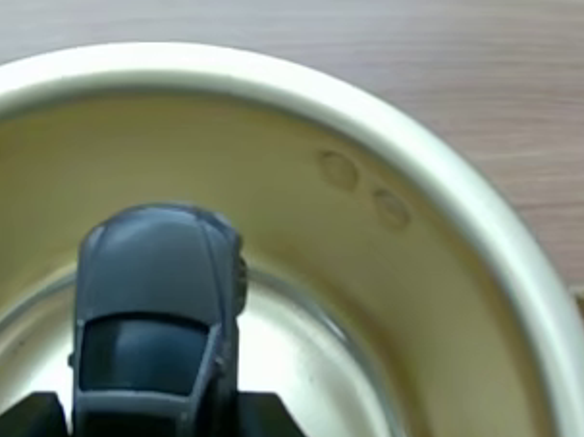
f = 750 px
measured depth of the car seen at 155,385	4.0 in
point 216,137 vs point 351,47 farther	Point 351,47
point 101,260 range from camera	4.3 in
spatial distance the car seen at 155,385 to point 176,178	3.6 in
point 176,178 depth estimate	7.3 in
